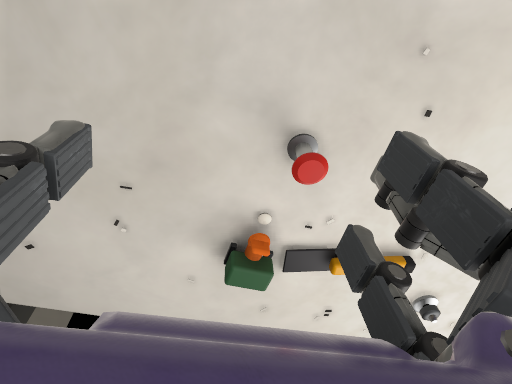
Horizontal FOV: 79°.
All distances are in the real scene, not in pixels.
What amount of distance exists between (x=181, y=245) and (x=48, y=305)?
1.286 ft

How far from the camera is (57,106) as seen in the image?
18.51 inches

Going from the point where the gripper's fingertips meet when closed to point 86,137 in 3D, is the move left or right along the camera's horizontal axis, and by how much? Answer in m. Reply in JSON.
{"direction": "left", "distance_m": 0.060}

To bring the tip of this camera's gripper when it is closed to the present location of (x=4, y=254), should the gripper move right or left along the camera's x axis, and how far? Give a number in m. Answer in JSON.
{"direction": "left", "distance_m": 0.062}

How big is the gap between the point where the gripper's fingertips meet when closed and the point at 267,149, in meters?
0.388

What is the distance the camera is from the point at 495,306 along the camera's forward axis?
5.8cm

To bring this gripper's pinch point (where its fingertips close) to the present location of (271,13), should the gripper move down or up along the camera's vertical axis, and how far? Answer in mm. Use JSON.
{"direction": "up", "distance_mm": 228}

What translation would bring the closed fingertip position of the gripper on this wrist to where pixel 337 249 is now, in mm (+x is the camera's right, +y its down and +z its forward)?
(54, 41, 25)

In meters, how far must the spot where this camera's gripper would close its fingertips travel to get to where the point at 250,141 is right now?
0.379

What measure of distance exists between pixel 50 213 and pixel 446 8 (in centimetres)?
72.7

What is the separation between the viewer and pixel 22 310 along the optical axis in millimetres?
1061

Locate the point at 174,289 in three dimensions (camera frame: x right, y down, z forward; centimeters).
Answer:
(-19.3, 23.1, 73.3)

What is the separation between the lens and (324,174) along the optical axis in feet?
1.548

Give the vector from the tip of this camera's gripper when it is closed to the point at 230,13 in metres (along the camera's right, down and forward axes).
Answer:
(-0.025, -0.227, 0.263)

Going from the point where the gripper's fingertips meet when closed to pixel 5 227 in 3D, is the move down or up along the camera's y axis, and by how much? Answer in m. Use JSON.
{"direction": "down", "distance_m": 0.019}

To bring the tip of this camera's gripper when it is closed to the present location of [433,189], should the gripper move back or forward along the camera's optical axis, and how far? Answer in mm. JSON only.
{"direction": "back", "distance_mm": 36}

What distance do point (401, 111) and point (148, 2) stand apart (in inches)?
15.86

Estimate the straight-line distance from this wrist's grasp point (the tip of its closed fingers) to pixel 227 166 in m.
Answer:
0.402

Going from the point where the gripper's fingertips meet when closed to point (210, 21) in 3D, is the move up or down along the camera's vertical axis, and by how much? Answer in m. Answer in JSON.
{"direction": "up", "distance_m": 0.219}

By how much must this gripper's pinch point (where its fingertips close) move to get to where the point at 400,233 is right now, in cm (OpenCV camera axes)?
(9.4, 3.3, 3.5)
